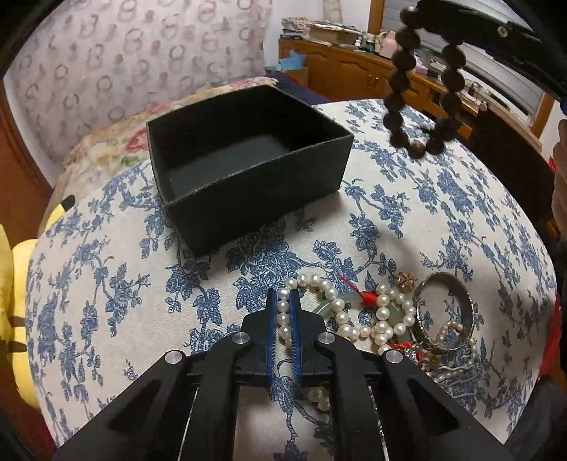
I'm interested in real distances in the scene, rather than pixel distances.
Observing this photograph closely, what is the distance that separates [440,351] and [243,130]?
263mm

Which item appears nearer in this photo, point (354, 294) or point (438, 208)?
point (354, 294)

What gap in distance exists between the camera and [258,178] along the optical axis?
117mm

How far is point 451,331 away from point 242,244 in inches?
6.70

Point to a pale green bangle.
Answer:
(324,307)

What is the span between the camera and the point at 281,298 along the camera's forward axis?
131 millimetres

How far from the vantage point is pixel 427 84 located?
0.78m

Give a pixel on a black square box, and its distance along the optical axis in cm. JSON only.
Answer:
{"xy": [247, 170], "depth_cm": 10.8}

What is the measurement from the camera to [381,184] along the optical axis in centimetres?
18.8

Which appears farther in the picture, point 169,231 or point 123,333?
point 169,231

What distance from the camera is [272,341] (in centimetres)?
8.1

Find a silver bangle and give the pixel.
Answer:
(447, 312)

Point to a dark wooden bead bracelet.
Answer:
(404,82)

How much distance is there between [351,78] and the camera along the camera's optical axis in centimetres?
118.1

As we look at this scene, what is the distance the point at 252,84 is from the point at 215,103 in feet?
3.81

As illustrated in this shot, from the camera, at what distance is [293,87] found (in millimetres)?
1010

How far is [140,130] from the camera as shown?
805 millimetres

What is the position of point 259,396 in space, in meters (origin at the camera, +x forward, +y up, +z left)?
(0.100, -0.087, 0.013)

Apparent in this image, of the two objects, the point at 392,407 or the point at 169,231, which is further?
the point at 169,231

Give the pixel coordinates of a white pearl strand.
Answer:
(284, 316)

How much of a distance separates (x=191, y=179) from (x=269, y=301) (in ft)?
0.46

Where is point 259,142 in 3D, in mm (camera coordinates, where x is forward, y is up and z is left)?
(215, 106, 25)
